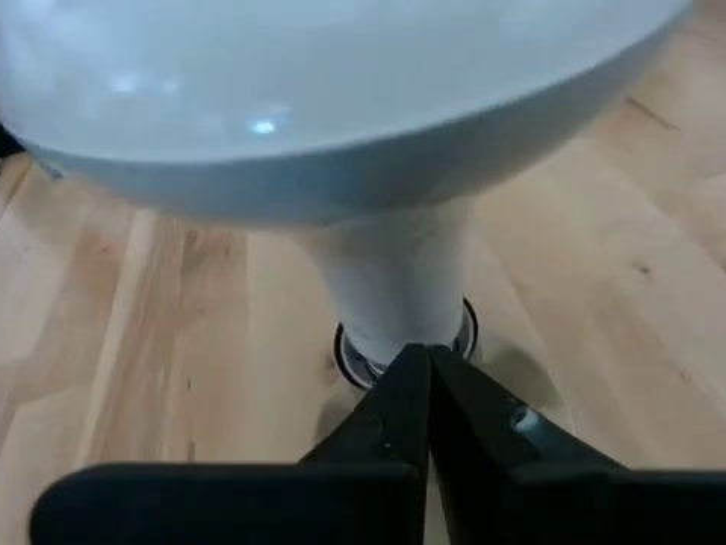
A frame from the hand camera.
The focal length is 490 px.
The distance from the camera to the surface at (242, 447) is 21cm.
A straight line from the surface at (660, 355) to the surface at (242, 447) would be 18cm long.
The distance from the camera to the surface at (623, 208) exceeds that to the surface at (716, 364) by 7cm.
Looking at the surface at (185, 339) and the surface at (660, 80), what sits nearer the lens is the surface at (185, 339).
The distance from the camera to the surface at (660, 355) comes out to 19cm.
From the viewpoint of this photo, the surface at (27, 332) is 31cm away.
